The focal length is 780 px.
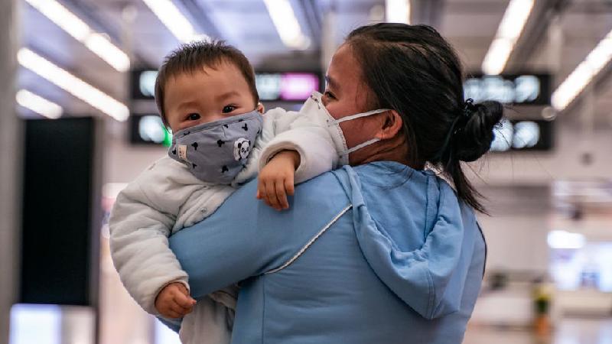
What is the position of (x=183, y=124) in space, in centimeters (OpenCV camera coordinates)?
(-21, -8, 131)

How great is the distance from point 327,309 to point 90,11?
27.7 ft

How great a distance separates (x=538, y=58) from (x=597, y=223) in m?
12.3

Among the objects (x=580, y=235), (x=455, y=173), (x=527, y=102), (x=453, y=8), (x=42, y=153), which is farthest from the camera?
(x=580, y=235)

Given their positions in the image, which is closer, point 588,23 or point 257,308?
point 257,308

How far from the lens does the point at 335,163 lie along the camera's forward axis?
4.25 ft

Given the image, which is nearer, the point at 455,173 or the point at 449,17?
the point at 455,173

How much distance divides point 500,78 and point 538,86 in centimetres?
38

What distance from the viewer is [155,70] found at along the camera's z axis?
715cm

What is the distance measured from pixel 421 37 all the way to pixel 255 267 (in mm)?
487

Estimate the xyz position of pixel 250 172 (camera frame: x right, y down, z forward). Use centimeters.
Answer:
(-9, 0, 125)

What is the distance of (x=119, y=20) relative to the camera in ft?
30.5

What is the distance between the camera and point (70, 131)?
307cm

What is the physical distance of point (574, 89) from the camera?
41.4 ft

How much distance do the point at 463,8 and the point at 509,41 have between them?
1.20 m

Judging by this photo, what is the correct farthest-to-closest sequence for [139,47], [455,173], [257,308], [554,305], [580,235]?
[580,235], [554,305], [139,47], [455,173], [257,308]

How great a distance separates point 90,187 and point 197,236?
1.92 m

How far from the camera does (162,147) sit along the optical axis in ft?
25.4

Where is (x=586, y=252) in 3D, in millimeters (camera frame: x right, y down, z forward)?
(6309, 1816, 17562)

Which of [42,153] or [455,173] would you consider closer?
[455,173]

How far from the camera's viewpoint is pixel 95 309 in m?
3.03

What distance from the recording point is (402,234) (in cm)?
120

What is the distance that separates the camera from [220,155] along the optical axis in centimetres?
122
